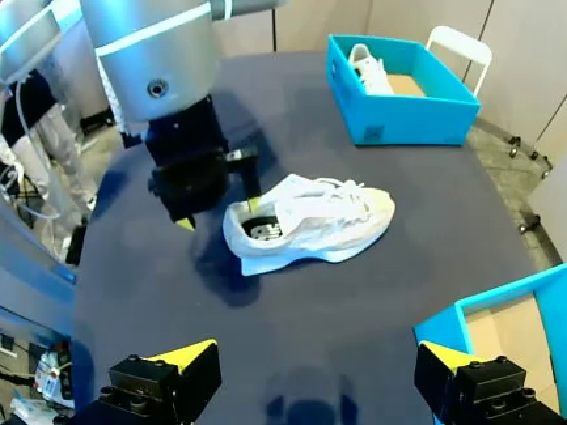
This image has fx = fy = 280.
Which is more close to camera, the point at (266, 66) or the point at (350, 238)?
The point at (350, 238)
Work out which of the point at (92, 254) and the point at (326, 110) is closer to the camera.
The point at (92, 254)
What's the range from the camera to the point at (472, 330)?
35.3 cm
